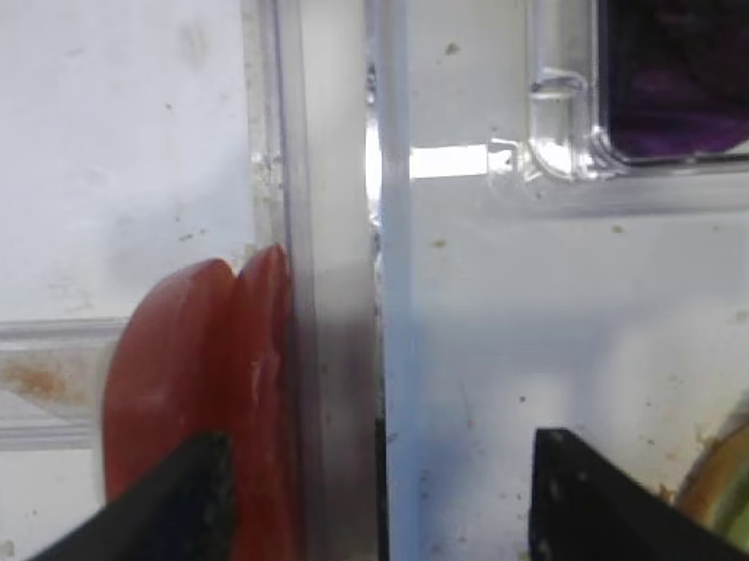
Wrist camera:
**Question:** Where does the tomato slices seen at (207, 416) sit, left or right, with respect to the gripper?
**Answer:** Left.

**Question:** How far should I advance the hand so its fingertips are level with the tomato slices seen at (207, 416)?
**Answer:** 2.3cm.

